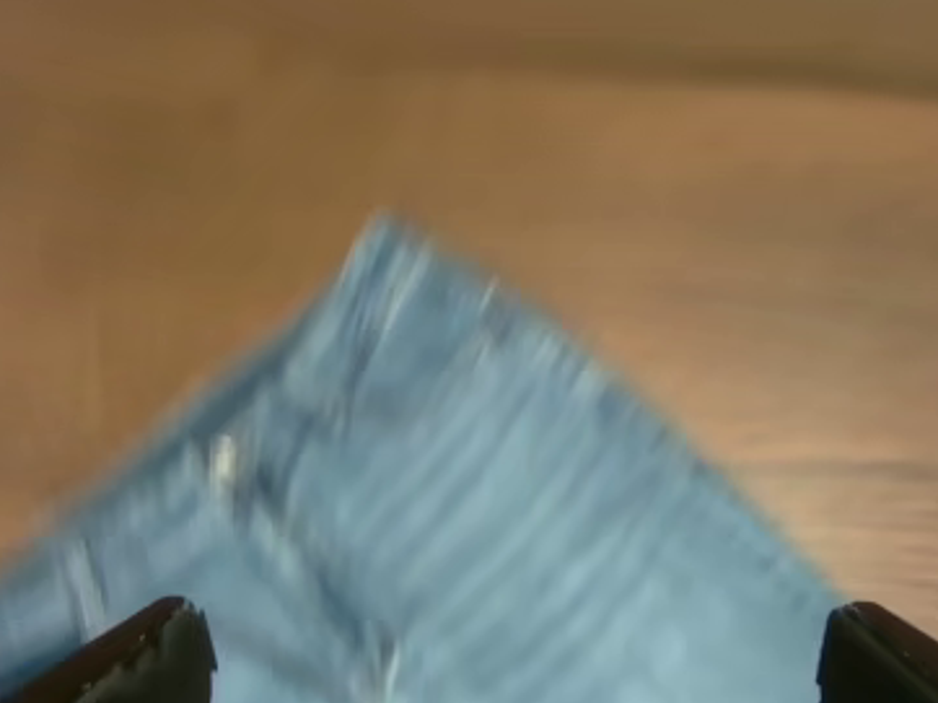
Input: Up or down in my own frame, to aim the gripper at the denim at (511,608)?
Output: down
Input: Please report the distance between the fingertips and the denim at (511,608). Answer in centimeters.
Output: 38.9 cm
